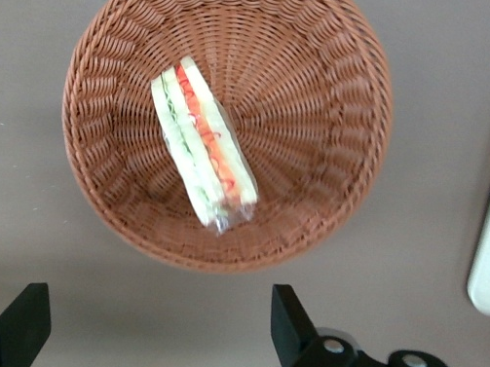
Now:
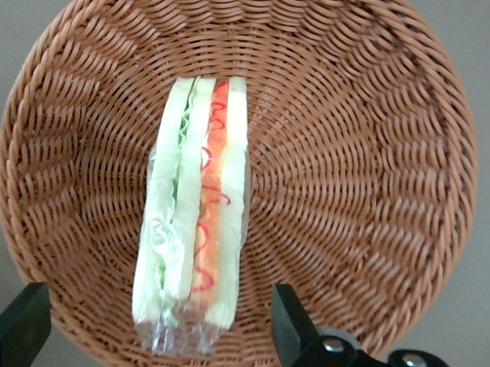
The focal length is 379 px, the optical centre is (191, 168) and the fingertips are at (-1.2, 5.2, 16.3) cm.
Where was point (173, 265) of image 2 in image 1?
[207, 187]
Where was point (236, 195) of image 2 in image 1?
[221, 128]
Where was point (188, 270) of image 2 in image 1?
[217, 184]
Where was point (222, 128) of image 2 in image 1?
[193, 95]
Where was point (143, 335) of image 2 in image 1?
[212, 230]
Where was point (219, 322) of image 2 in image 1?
[249, 199]
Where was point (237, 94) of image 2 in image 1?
[190, 68]
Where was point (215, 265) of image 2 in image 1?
[230, 172]
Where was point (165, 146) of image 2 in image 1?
[167, 126]
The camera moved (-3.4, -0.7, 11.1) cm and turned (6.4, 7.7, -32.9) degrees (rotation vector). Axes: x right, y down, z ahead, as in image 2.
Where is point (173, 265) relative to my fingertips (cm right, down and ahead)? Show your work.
Same point in image 1: (207, 187)
Lens distortion: small
Without the rotation = (207, 187) rotated by (-6.4, -7.7, 32.9) degrees = (133, 219)
Parallax in y = 219 − 265 = -46 px
Pixels from centre = 219 − 168 = 51 px
Depth = (focal length × move down − pixels from centre × move ahead) / parallax = (379 × (-0.7) − 51 × 11.1) / (-46) = (-265.3 − 566.1) / (-46) = -831.4 / (-46) = 18.1 cm
Right of the camera = (x − centre x) × depth / focal length = (173 − 191) × 18.1 / 379 = -0.9 cm
Down from the camera = (y − centre y) × depth / focal length = (265 − 168) × 18.1 / 379 = 4.6 cm
From the fingertips = (right, down, depth) − fingertips = (-0.9, 4.6, 18.1) − (-1.2, 5.2, 16.3) = (0.3, -0.6, 1.8) cm
If I closed now, would that point be between the fingertips? no
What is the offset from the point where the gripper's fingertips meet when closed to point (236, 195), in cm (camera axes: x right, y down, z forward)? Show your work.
Same point in image 1: (221, 128)
Lens distortion: small
Without the rotation = (221, 128) rotated by (-6.4, -7.7, 32.9) degrees = (178, 177)
Parallax in x = 178 − 236 = -58 px
Pixels from centre = 178 − 191 = -13 px
Depth = (focal length × move right − pixels from centre × move ahead) / parallax = (379 × (-3.4) − (-13) × 11.1) / (-58) = (-1288.6 − (-144.3)) / (-58) = -1144.3 / (-58) = 19.7 cm
Right of the camera = (x − centre x) × depth / focal length = (236 − 191) × 19.7 / 379 = 2.3 cm
Down from the camera = (y − centre y) × depth / focal length = (195 − 168) × 19.7 / 379 = 1.4 cm
From the fingertips = (right, down, depth) − fingertips = (2.3, 1.4, 19.7) − (-1.2, 5.2, 16.3) = (3.5, -3.8, 3.4) cm
If I closed now, would that point be between the fingertips? no
